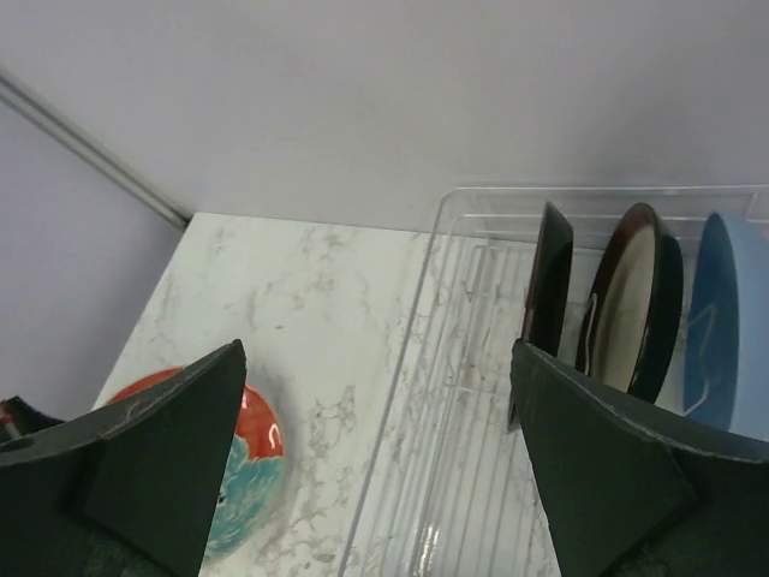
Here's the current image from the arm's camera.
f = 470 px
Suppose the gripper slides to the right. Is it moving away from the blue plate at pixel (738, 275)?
Nope.
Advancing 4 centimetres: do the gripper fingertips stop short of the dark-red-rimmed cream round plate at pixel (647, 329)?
Yep.
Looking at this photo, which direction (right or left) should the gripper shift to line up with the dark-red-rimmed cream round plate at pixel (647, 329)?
Right.
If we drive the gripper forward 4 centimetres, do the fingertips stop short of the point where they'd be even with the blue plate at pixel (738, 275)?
Yep.
